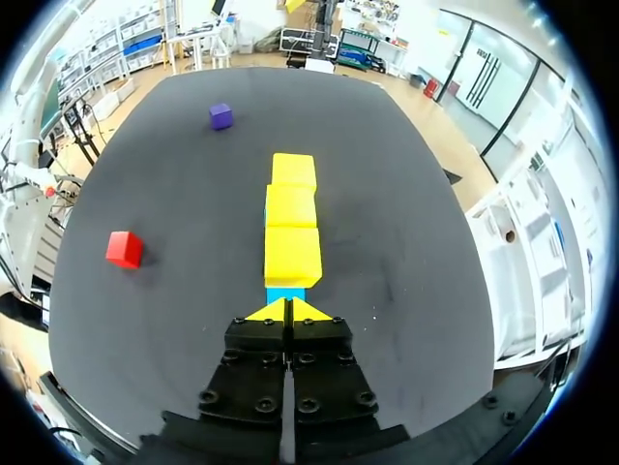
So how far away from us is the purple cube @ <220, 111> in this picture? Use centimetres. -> Maybe 26.4 cm.
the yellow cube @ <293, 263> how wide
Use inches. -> It's about 1.2 in across.
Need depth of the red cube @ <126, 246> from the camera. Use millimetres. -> Roughly 149 mm from the viewpoint.
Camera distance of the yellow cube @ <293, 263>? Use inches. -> It's about 4.2 in away.
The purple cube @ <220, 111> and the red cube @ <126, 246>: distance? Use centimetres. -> They're about 23.2 cm apart.
